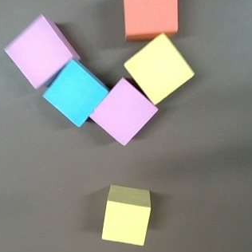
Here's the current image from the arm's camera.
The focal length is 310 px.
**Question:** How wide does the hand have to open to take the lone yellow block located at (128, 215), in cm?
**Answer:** Around 6.2 centimeters.

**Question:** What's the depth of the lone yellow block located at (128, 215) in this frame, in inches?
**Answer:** Around 16.7 inches.

